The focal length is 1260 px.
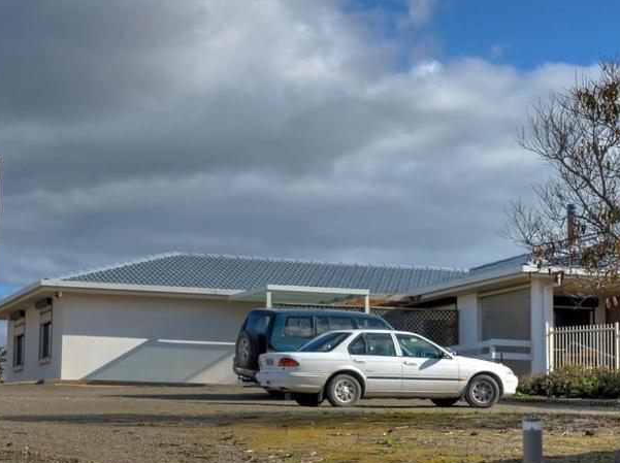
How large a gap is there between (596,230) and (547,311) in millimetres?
13824

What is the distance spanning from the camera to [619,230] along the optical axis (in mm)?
17846

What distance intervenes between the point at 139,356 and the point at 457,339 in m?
8.75

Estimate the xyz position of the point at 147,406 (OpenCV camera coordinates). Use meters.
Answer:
(-2.70, 2.91, 20.85)

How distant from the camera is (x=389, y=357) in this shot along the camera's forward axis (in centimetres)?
2164

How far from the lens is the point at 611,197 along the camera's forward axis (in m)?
18.1

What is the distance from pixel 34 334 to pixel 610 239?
77.4 ft

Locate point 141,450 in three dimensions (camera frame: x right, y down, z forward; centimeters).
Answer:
(-188, 244, 1403)

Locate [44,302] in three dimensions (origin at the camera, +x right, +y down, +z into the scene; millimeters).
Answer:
(-7659, 2060, 36160)

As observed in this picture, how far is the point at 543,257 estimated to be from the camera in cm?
1866

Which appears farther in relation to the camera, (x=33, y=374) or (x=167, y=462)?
(x=33, y=374)

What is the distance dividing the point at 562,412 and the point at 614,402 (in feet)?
20.5

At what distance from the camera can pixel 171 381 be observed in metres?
34.6

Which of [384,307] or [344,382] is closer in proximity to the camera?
[344,382]

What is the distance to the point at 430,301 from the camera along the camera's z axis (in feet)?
120

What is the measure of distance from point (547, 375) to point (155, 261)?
13856 mm

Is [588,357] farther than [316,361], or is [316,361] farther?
[588,357]

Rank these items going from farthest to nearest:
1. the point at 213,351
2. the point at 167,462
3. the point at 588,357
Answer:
the point at 213,351, the point at 588,357, the point at 167,462

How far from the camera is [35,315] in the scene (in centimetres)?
3761

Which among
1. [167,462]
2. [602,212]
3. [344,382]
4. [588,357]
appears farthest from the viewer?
[588,357]

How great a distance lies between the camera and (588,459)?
507 inches

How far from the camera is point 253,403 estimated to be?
891 inches

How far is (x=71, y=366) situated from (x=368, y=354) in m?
14.1
